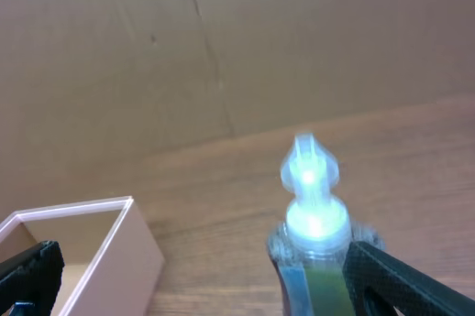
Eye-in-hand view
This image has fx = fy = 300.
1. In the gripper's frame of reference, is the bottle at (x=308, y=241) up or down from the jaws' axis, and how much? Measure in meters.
0.062 m down.
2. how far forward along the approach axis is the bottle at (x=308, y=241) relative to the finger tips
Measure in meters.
Roughly 0.079 m.
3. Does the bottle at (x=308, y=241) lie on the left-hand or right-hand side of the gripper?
Right.
